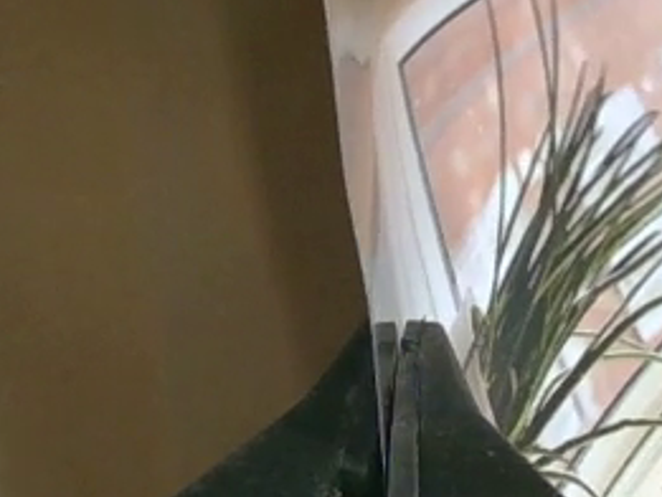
1. Distance of pixel x=123, y=239 from the lens? Use a full sentence.
The distance from the camera to pixel x=123, y=239 comes out to 21.3 cm.
2. From the camera, how far is pixel x=384, y=168? Use a full sentence.
The camera is separated from pixel x=384, y=168 by 23.5 cm.
3. What's the range from the camera to pixel x=455, y=439? Use a full sentence.
In camera coordinates, pixel x=455, y=439 has a depth of 9.9 cm.
